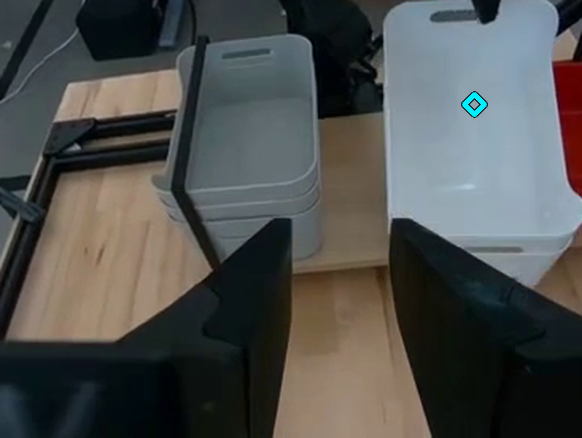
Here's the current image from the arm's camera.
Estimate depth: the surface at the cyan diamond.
44.9 cm

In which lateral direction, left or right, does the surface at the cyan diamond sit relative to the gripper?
Right

